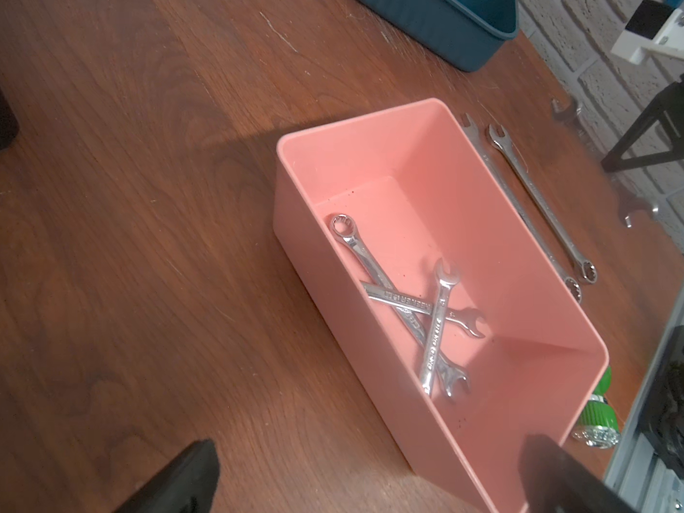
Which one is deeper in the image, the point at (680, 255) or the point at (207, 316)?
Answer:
The point at (680, 255) lies farther out.
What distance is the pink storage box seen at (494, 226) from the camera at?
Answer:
Roughly 0.261 meters.
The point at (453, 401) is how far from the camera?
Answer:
0.255 meters.
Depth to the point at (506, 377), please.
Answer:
I'd say 0.273 meters.
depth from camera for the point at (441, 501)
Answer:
The camera is 0.228 meters from the point at (441, 501).
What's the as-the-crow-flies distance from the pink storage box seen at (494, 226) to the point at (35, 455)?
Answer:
The distance is about 0.314 meters.
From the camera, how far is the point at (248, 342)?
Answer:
It's about 0.227 meters away.
